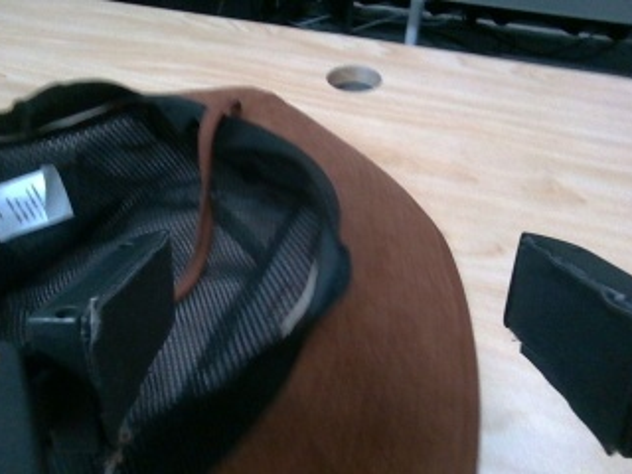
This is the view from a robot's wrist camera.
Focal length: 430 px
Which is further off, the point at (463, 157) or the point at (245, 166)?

point at (463, 157)

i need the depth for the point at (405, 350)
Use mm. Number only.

198

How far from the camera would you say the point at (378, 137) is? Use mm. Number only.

333

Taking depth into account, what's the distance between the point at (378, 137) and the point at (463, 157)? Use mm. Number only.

64

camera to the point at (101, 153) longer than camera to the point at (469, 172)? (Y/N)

N

